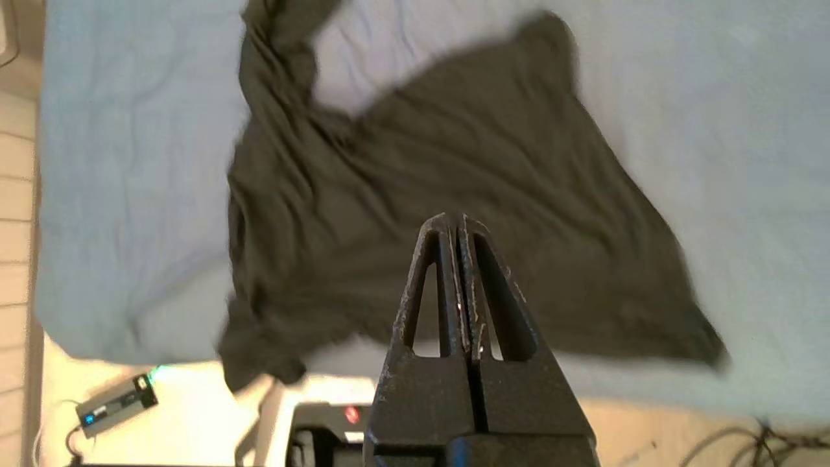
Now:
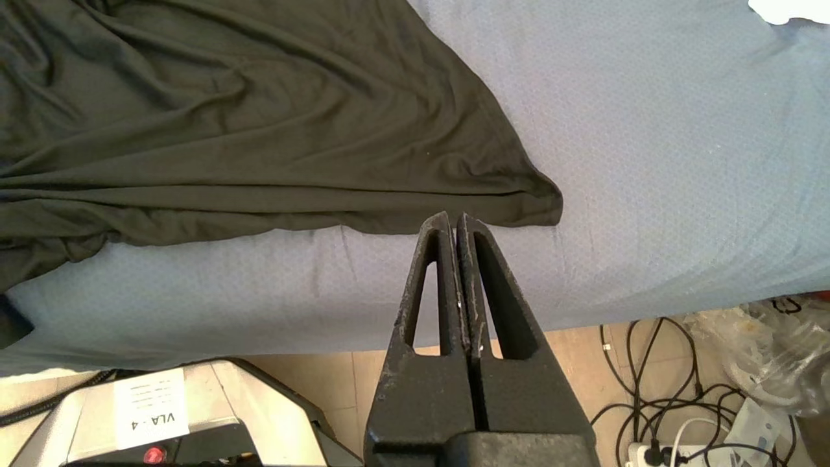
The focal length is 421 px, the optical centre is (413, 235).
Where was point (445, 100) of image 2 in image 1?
[630, 249]
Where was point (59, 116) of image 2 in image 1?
[322, 236]
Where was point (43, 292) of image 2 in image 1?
[318, 363]
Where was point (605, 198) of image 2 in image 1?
[777, 354]
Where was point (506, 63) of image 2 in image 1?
[698, 210]
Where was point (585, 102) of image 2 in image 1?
[778, 257]
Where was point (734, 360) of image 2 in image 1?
out of view
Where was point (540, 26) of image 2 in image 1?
[745, 170]
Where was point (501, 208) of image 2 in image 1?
[668, 355]
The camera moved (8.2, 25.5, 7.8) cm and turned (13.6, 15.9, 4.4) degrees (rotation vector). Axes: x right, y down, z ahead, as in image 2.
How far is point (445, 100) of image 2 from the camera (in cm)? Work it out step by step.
In image 1: (630, 249)
Lens distortion: small
Corrected for the turn = (630, 249) rotated by (-13.6, -15.9, -4.4) degrees = (506, 334)
Parallax in y = 334 - 100 = 234 px
Pixels from centre = 334 - 235 = 99 px
Depth = (focal length * move down - pixels from centre * move ahead) / parallax = (421 * 25.5 - 99 * 7.8) / 234 = (10735.5 - 772.2) / 234 = 9963.3 / 234 = 42.6 cm
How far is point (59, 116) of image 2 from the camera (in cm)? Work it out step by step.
In image 1: (322, 236)
Lens distortion: small
Corrected for the turn = (322, 236) rotated by (-13.6, -15.9, -4.4) degrees = (187, 357)
Parallax in y = 357 - 116 = 241 px
Pixels from centre = 357 - 235 = 122 px
Depth = (focal length * move down - pixels from centre * move ahead) / parallax = (421 * 25.5 - 122 * 7.8) / 241 = (10735.5 - 951.6) / 241 = 9783.9 / 241 = 40.6 cm
